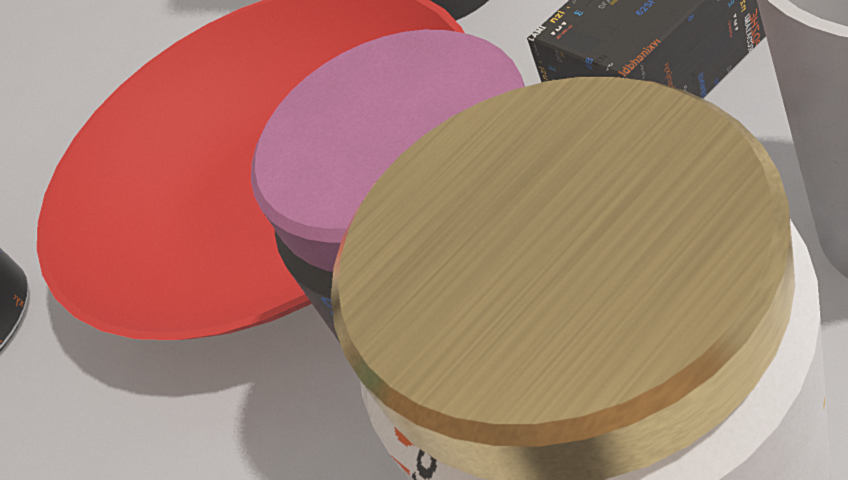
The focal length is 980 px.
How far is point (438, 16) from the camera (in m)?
0.375
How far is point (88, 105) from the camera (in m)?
0.484
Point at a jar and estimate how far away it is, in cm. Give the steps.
Pixel: (585, 295)
Opposite edges: (333, 278), (816, 278)
Size in the image = 816 - 333 = 483 px
Physical size: about 7.0 cm
Distance from the camera = focal length * physical size / size in the image = 980 * 7.0 / 483 = 14.2 cm
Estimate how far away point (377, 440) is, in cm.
30.3
